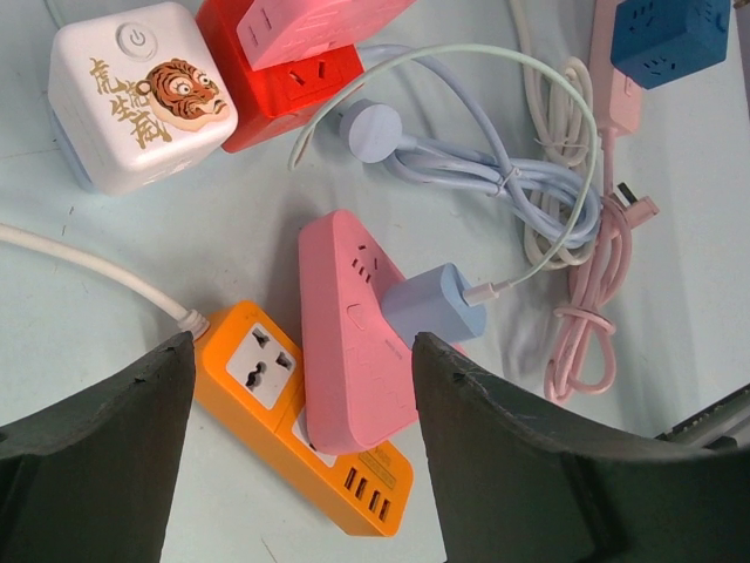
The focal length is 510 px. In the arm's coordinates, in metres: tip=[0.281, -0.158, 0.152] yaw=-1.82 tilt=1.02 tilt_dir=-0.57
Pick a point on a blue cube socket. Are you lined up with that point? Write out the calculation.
Blue cube socket: pixel (672, 32)
Where the gripper would land if it went straight down: (185, 334)
Offset right in the image: about 0.357 m
Offset up in the image: about 0.228 m
Image right, in the arm's axes = (cos(yaw), sin(yaw)) = (cos(-1.82), sin(-1.82)) = (-0.247, -0.969)
Image up, in the arm's axes = (-sin(yaw), cos(yaw)) = (0.969, -0.247)
Move = offset right * image right + offset up * image up = 0.357 * (-0.247, -0.969) + 0.228 * (0.969, -0.247) = (0.133, -0.402) m
Target = tip + move = (0.281, -0.158) + (0.133, -0.402) = (0.414, -0.560) m
Length of the move = sqrt(0.133^2 + (-0.402)^2) = 0.423 m
Lined up (within 0.02 m)? 0.423 >= 0.02, so no
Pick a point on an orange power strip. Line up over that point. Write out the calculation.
Orange power strip: pixel (251, 375)
Where the gripper would land if it went straight down: (185, 334)
Offset right in the image: about 0.025 m
Offset up in the image: about -0.021 m
Image right, in the arm's axes = (cos(yaw), sin(yaw)) = (cos(-1.82), sin(-1.82)) = (-0.247, -0.969)
Image up, in the arm's axes = (-sin(yaw), cos(yaw)) = (0.969, -0.247)
Move = offset right * image right + offset up * image up = 0.025 * (-0.247, -0.969) + (-0.021) * (0.969, -0.247) = (-0.027, -0.019) m
Target = tip + move = (0.281, -0.158) + (-0.027, -0.019) = (0.254, -0.177) m
Length of the move = sqrt((-0.027)^2 + (-0.019)^2) = 0.033 m
Lined up before moving (within 0.02 m)? 0.033 >= 0.02, so no
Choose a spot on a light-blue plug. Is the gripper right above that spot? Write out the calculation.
Light-blue plug: pixel (423, 305)
Where the gripper would land if it went straight down: (185, 334)
Offset right in the image: about 0.113 m
Offset up in the image: about 0.014 m
Image right, in the arm's axes = (cos(yaw), sin(yaw)) = (cos(-1.82), sin(-1.82)) = (-0.247, -0.969)
Image up, in the arm's axes = (-sin(yaw), cos(yaw)) = (0.969, -0.247)
Move = offset right * image right + offset up * image up = 0.113 * (-0.247, -0.969) + 0.014 * (0.969, -0.247) = (-0.014, -0.113) m
Target = tip + move = (0.281, -0.158) + (-0.014, -0.113) = (0.267, -0.271) m
Length of the move = sqrt((-0.014)^2 + (-0.113)^2) = 0.114 m
Lined up (within 0.02 m)? 0.114 >= 0.02, so no
